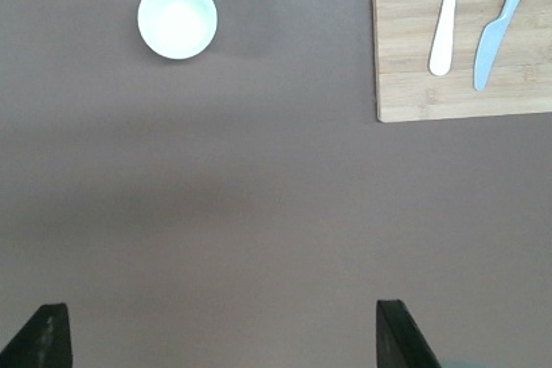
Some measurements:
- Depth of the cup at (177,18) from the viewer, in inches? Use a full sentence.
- The cup at (177,18) lies at roughly 21.7 inches from the camera.
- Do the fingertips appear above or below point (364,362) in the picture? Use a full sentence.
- In the picture, the fingertips are above point (364,362).
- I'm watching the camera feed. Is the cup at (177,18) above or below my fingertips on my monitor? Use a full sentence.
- The cup at (177,18) appears above the fingertips in the photo.
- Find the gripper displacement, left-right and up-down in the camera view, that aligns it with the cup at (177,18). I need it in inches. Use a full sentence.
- The gripper is lined up with the cup at (177,18) once it moves 2.7 inches to the left and 4.9 inches up.
